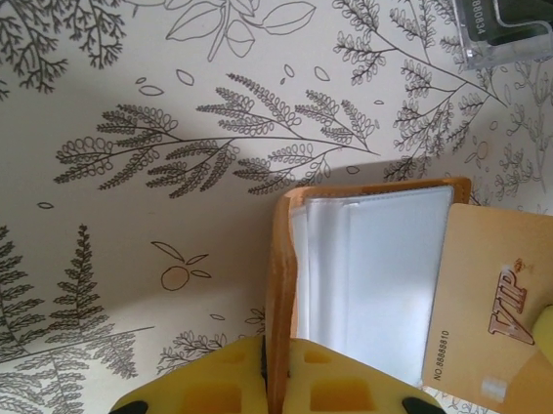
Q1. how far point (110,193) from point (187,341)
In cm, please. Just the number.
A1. 5.3

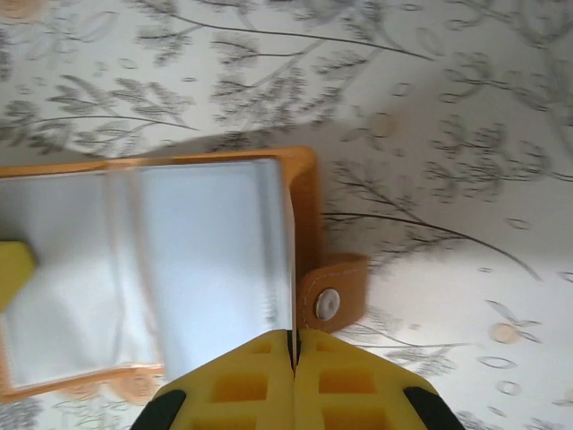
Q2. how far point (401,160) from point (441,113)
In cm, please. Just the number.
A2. 2.1

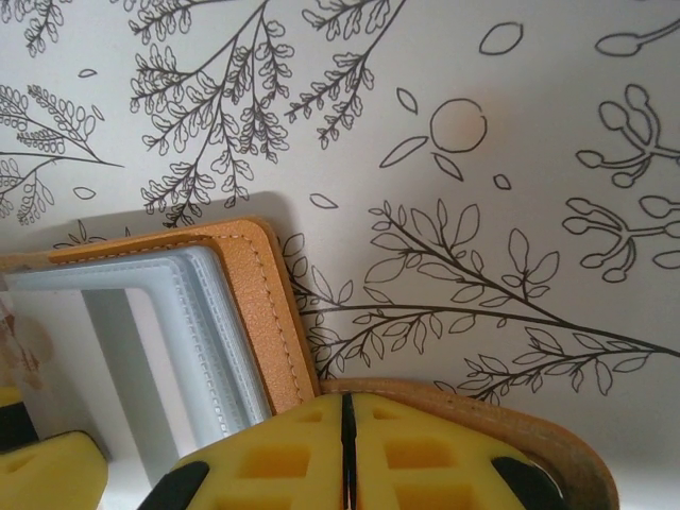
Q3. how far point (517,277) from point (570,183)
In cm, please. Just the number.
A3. 1.8

